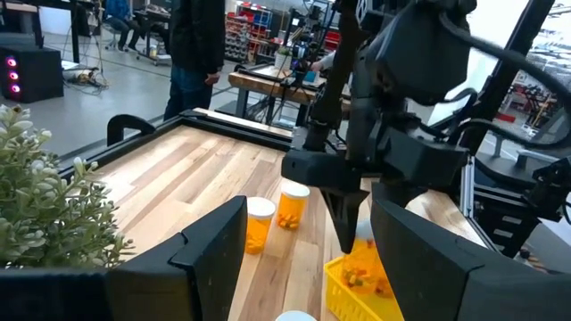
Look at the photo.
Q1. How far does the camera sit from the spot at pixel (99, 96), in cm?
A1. About 332 centimetres.

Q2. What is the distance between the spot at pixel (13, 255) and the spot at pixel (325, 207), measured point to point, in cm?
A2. That's roughly 47 centimetres.

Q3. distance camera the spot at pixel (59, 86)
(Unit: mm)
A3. Approximately 3110 millimetres.

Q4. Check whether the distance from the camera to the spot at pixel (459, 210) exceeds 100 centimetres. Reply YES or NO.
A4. NO

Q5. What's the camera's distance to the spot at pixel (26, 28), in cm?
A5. About 318 centimetres from the camera.

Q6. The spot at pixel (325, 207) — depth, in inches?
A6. Roughly 22 inches.

